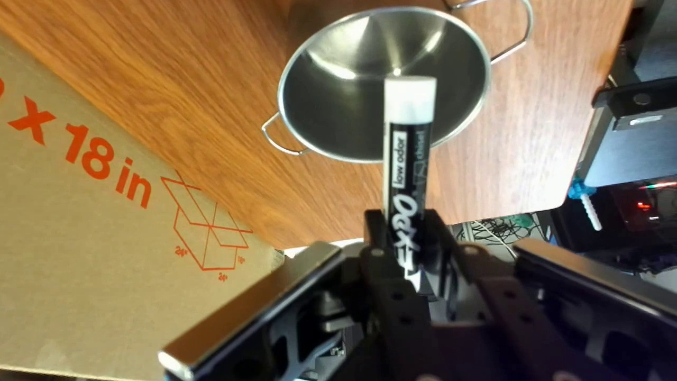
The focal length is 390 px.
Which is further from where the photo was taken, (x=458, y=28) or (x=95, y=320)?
(x=95, y=320)

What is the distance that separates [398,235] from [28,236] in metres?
0.22

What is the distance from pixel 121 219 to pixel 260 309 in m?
0.24

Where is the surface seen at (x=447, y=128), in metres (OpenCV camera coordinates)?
(0.054, -0.031, 0.191)

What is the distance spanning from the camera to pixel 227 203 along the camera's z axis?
40.4 cm

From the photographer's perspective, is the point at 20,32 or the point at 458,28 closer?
the point at 458,28

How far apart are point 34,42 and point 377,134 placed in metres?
0.21

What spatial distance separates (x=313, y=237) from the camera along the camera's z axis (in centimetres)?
46.8

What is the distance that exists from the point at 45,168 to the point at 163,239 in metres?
0.11

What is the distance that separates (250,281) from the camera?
0.44m

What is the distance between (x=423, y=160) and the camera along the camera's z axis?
0.482 ft

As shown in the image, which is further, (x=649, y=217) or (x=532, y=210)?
(x=649, y=217)

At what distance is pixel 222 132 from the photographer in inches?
11.91

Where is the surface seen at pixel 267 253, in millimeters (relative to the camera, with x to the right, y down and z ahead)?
(-89, 77, 486)

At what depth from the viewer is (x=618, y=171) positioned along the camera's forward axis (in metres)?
0.38

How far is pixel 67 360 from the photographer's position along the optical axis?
23.4cm

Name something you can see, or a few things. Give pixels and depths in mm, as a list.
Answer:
- black marker (405, 159): 146 mm

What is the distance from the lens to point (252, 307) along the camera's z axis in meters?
0.10
